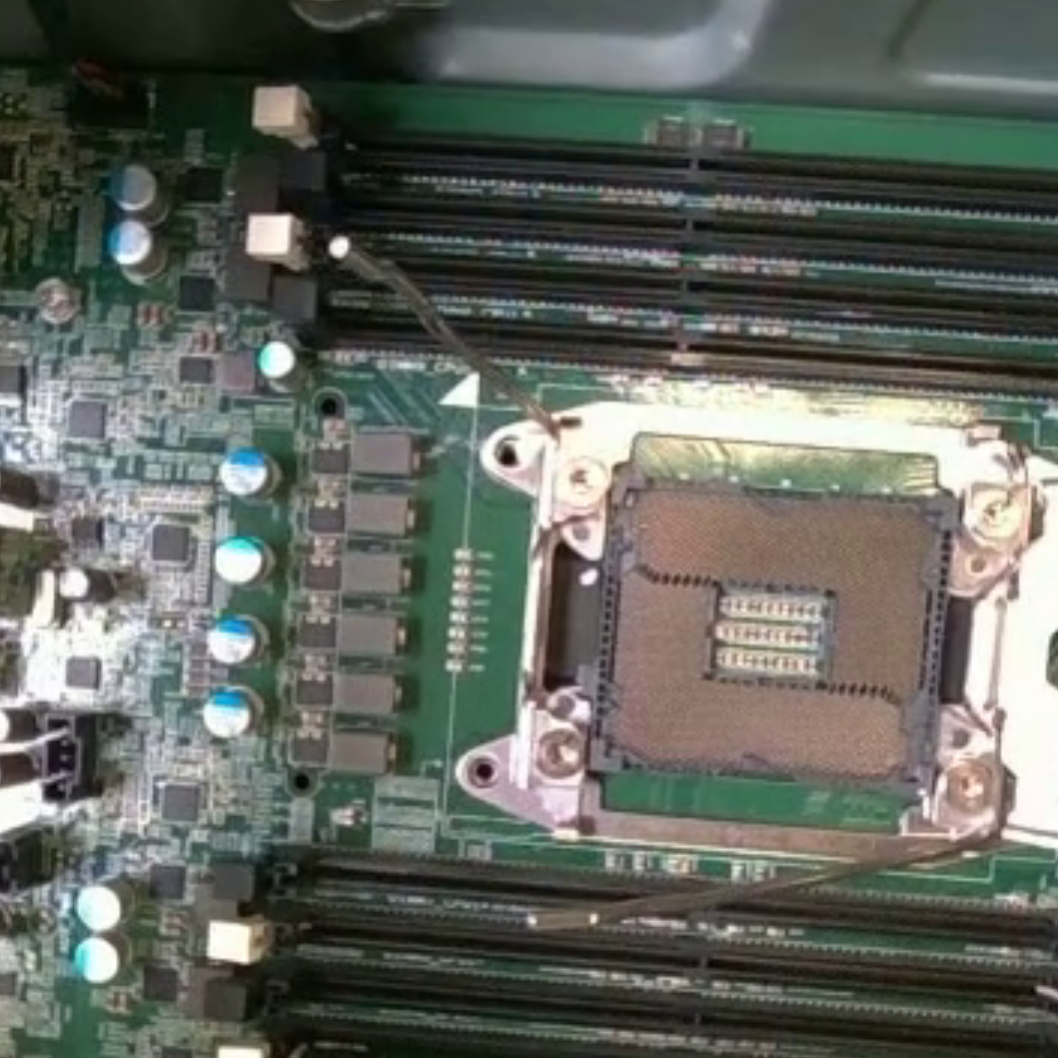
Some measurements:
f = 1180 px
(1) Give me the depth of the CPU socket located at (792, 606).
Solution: It's 0.205 m away.
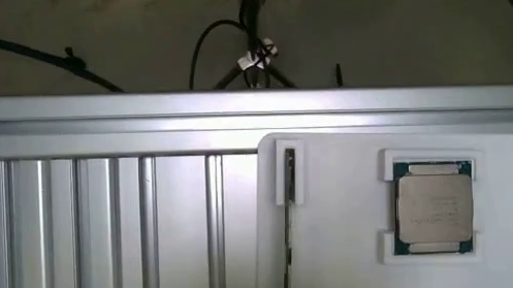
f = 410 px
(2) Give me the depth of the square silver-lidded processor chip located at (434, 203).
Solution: It's 0.225 m away.
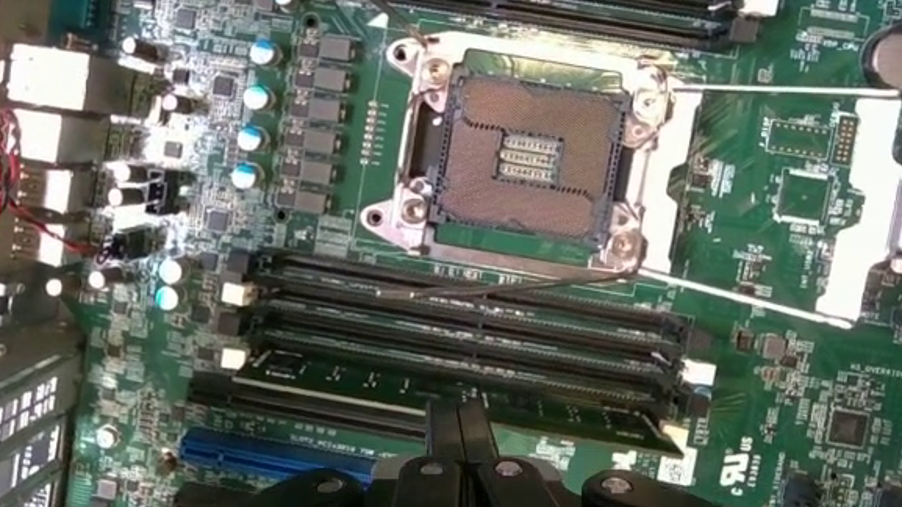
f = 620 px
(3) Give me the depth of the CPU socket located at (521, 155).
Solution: It's 0.207 m away.
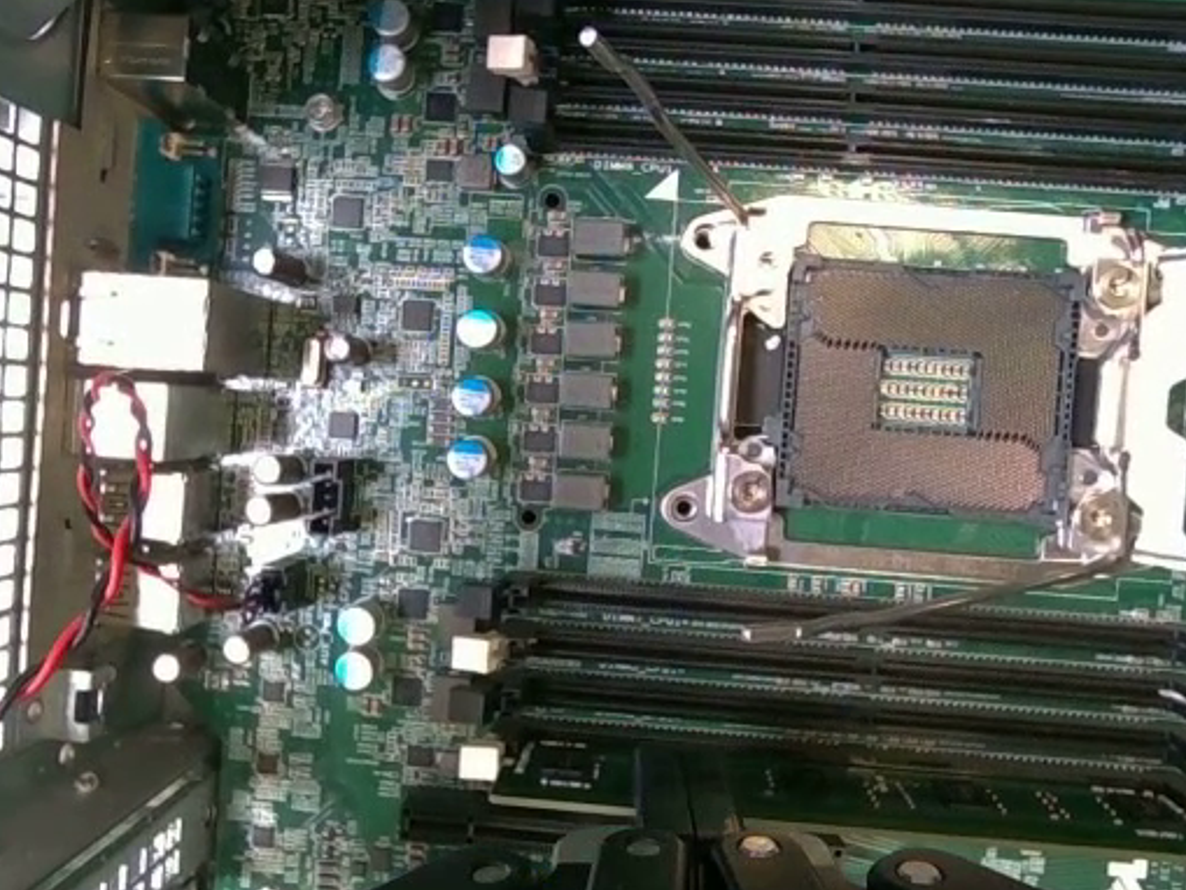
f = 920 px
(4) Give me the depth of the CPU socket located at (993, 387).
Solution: It's 0.187 m away.
